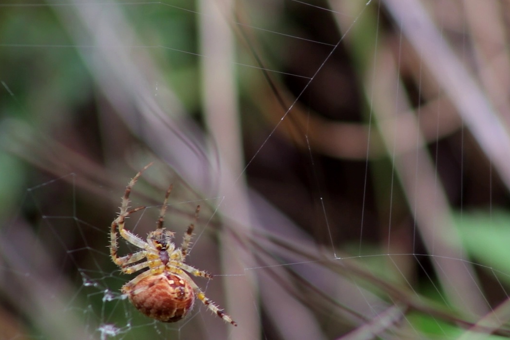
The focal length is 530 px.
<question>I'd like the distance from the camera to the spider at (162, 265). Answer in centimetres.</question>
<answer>About 10.1 cm from the camera.</answer>
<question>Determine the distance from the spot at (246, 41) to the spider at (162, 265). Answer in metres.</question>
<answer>About 0.048 m.</answer>
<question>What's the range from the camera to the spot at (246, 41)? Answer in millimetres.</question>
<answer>110 mm or so.</answer>
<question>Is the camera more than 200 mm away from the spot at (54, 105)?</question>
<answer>No.</answer>
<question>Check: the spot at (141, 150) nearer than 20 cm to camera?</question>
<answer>Yes.</answer>
